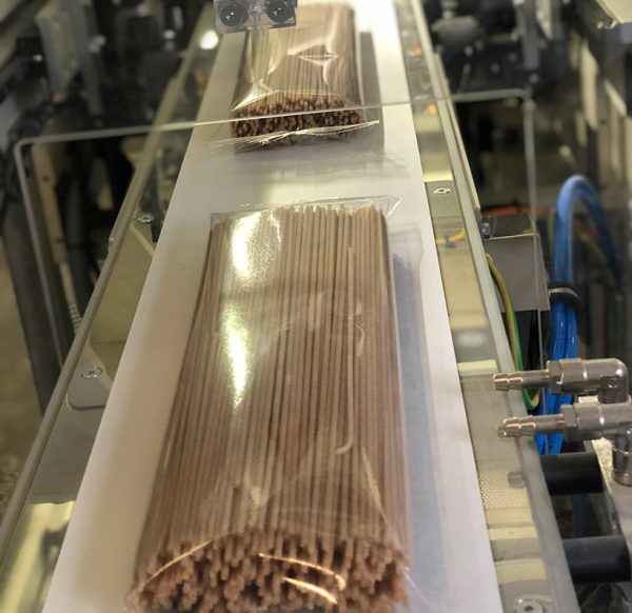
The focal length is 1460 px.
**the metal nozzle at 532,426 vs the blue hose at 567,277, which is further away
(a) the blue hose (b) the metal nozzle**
a

